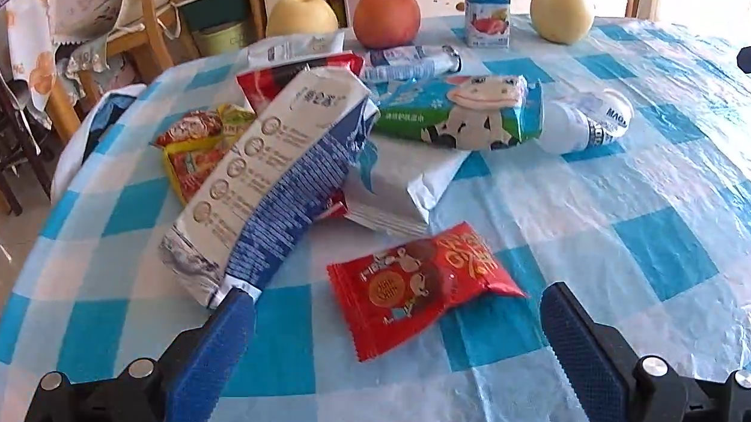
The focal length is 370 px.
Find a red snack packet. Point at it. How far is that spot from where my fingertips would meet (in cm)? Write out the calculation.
Where the fingertips would meet: pixel (395, 283), depth ≈ 13.1 cm
Red snack packet: pixel (423, 279), depth ≈ 14.9 cm
Ahead = object depth − fingertip depth = 14.9 − 13.1 = 1.8 cm
Right of the fingertips ≈ 1.1 cm
Down from the fingertips ≈ 0.3 cm
Straight-line distance = √(ahead² + right² + down²) = √(1.8² + 1.1² + 0.3²) = 2.1 cm
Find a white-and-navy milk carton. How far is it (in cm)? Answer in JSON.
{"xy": [273, 183], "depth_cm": 15.1}
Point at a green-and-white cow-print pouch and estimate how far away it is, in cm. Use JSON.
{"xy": [462, 116], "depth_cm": 20.6}
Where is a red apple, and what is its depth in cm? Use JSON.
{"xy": [387, 17], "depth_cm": 36.3}
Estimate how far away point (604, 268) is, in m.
0.165
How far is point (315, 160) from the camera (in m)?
0.161
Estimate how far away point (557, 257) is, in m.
0.174
